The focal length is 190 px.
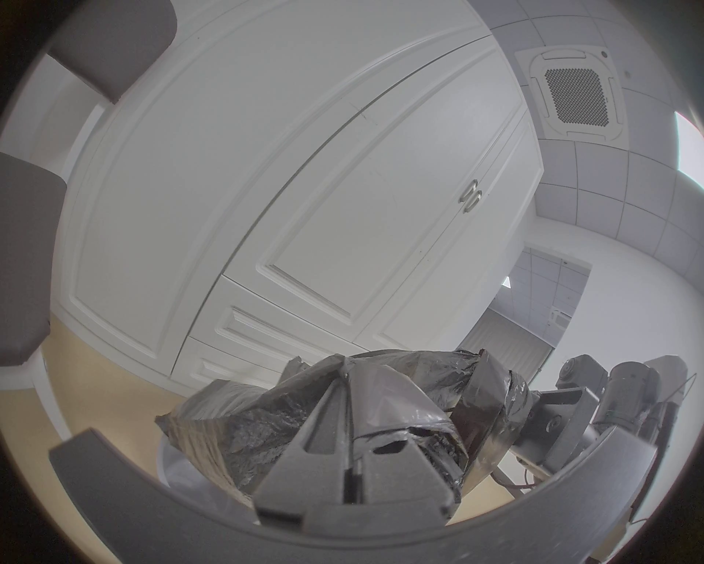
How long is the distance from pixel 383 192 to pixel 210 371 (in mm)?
635

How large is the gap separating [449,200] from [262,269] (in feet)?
1.763

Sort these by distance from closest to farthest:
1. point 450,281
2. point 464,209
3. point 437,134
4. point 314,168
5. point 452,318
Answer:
point 314,168
point 437,134
point 464,209
point 450,281
point 452,318

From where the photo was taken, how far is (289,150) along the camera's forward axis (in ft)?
0.991

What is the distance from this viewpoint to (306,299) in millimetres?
444

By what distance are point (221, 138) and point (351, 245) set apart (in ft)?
1.124

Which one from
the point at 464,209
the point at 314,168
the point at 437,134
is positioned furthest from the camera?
the point at 464,209

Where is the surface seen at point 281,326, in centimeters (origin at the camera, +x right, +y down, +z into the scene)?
(-17.2, 10.5, 44.1)

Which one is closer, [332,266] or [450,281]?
[332,266]

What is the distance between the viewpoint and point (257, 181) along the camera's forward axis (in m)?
0.303

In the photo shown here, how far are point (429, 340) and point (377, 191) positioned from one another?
0.624 m

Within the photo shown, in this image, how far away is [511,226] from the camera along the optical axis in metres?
0.703

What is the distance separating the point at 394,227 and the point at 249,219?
33.1cm

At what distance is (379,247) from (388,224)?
6.2 centimetres

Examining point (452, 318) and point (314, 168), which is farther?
point (452, 318)

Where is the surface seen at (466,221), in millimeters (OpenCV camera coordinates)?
(381, -204, 561)

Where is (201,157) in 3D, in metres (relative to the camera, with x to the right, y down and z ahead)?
(-0.266, -0.222, 0.242)

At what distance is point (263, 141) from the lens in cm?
27.6

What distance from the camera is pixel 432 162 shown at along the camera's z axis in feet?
1.401

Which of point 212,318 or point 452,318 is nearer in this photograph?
point 212,318

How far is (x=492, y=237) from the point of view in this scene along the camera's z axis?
661 mm

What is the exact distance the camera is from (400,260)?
20.12 inches

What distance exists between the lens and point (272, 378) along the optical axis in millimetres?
493
